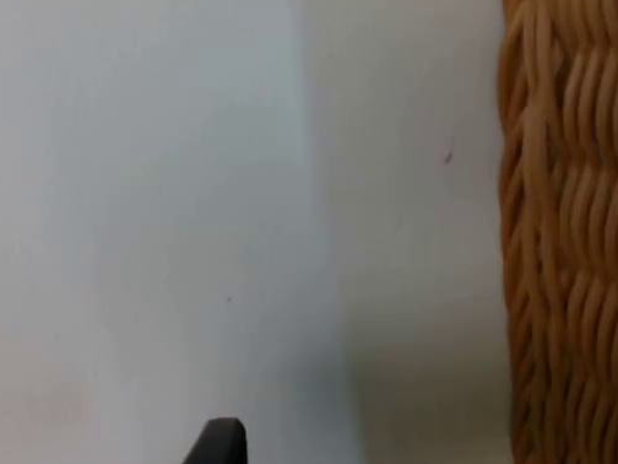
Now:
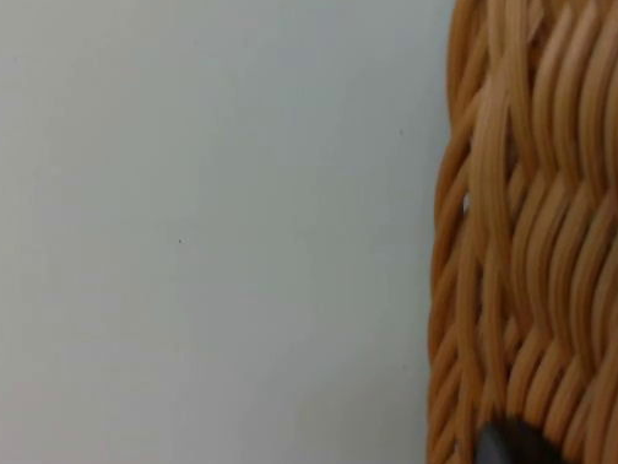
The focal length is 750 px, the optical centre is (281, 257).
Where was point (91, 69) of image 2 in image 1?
out of view
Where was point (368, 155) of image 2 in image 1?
[192, 346]
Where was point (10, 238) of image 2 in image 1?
out of view
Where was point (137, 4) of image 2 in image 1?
out of view
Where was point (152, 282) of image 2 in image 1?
out of view
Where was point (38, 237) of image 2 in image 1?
out of view
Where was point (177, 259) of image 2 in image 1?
out of view
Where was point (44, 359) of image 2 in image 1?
out of view
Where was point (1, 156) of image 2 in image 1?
out of view
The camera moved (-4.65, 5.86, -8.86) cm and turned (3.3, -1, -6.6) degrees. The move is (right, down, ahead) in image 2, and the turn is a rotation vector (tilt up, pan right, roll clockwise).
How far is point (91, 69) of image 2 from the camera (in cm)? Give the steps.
Match in image 1: out of view, so can't triangulate
Depth by eye: about 19.7 cm
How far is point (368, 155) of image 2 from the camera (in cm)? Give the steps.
Match in image 1: (192, 346)
Lens distortion: small
With the camera's turn undone = (192, 346) rotated by (-3.3, 1, 6.6) degrees = (192, 380)
Shift in y = 380 - 155 = 225 px
Pixels from centre = 380 - 257 = 123 px
Depth = (focal length * move down - pixels from centre * move ahead) / shift = (750 * 5.86 - 123 * (-8.86)) / 225 = (4395 - (-1089.78)) / 225 = 5484.78 / 225 = 24.4 cm
